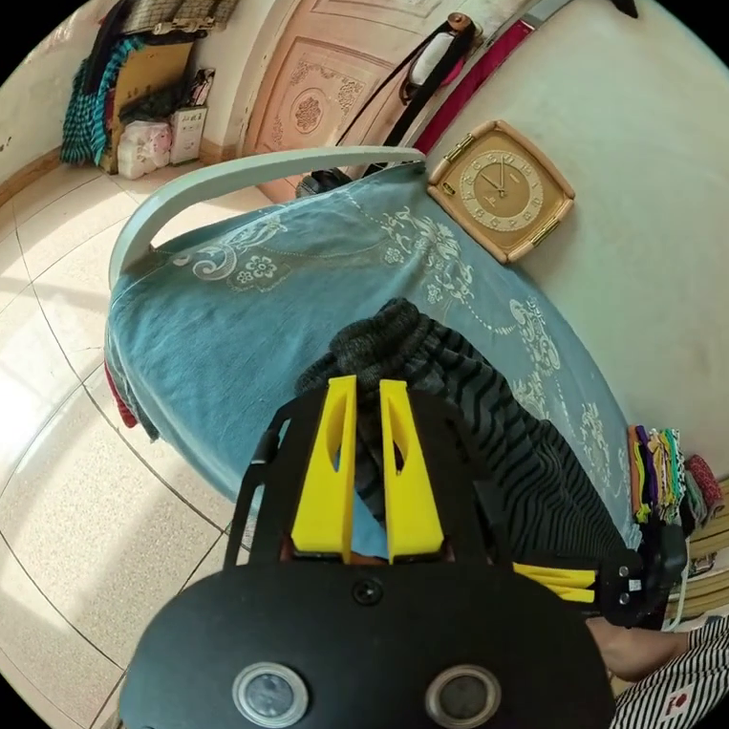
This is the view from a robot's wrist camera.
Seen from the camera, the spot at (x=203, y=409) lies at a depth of 33.2 cm.
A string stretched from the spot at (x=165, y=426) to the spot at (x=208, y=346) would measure 16.8 cm.
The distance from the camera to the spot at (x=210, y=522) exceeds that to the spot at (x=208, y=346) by 51.2 cm.
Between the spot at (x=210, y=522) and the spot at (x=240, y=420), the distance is 89.8 cm.
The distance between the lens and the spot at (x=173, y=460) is 91.4 cm.
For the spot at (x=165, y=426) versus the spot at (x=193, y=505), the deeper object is the spot at (x=193, y=505).
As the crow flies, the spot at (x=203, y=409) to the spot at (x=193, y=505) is 88.4 cm.
